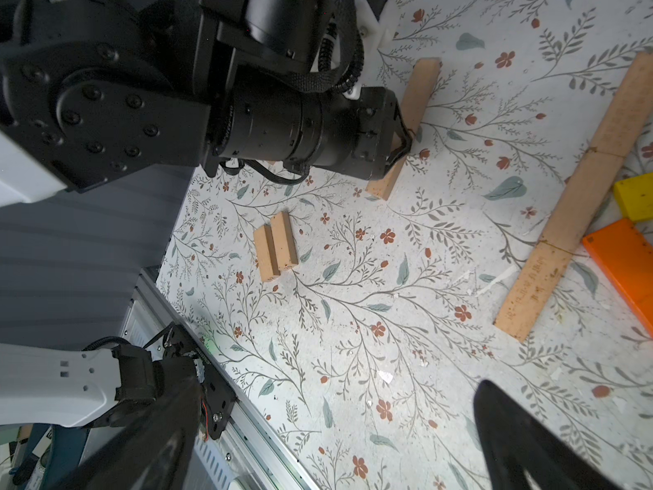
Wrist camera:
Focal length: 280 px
How much approach distance remains between the fingertips and the orange block, in inches? Tell me briefly.
Answer:
Approx. 3.9 inches.
Looking at the image, how far left or right of the fingertips is the orange block, in inches? Tell me briefly.
Answer:
About 8.1 inches right, I think.
